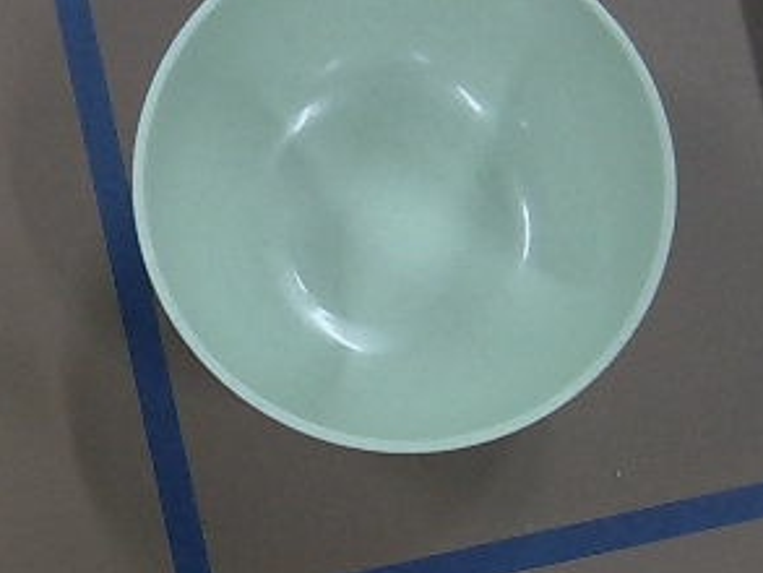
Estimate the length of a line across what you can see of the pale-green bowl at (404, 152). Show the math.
True size ≈ 13.3 cm
Edges: (134, 186), (673, 186)
Apparent size = 673 - 134 = 539 px
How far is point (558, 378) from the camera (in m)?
0.301
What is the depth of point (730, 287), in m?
0.354
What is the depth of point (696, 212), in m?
0.355
